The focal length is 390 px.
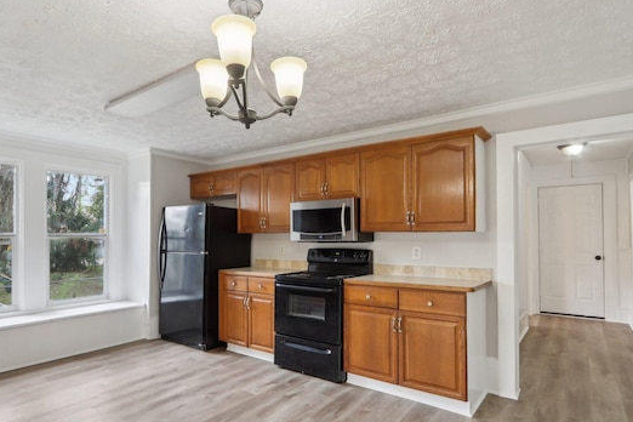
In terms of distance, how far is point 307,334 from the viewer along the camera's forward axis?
11.5 feet

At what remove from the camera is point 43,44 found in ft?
6.92

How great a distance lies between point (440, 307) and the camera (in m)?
2.88

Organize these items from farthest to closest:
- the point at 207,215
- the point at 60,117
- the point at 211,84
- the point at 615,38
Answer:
1. the point at 207,215
2. the point at 60,117
3. the point at 615,38
4. the point at 211,84

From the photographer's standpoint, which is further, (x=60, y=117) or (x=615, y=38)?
(x=60, y=117)

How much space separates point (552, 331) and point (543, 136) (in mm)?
3285

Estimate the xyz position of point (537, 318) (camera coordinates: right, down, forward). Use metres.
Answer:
(3.37, 1.64, 5.95)

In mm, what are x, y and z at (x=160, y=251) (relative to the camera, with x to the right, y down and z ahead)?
(-1882, 493, 4583)

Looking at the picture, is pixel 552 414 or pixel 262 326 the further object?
pixel 262 326

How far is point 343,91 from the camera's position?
2882mm

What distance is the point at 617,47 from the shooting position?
2267 mm

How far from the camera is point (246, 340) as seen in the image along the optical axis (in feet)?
13.3

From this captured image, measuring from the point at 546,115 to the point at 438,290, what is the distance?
61.9 inches

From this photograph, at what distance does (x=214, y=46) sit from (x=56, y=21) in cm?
76

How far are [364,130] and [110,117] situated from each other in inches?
92.7

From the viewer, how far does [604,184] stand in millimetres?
5802

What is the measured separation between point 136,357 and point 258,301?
56.5 inches

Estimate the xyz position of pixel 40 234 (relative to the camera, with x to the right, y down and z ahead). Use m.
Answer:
(-3.02, 0.26, 4.12)

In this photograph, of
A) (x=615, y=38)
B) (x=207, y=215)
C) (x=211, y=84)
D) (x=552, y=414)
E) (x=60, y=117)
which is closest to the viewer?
(x=211, y=84)

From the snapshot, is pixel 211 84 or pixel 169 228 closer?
pixel 211 84

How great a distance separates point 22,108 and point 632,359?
20.1 feet

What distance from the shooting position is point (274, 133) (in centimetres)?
403

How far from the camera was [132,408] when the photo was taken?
9.21ft
